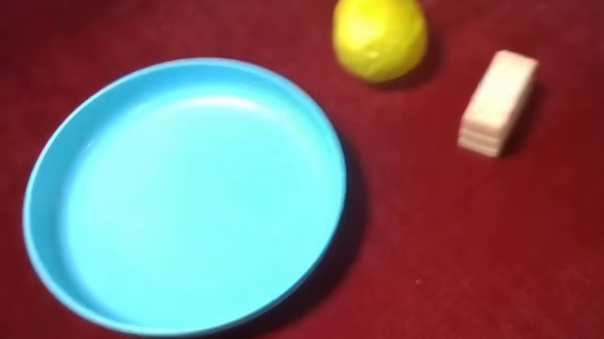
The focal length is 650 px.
Ignore everything else; how wide is the blue plate, in cm? 21.1 centimeters.
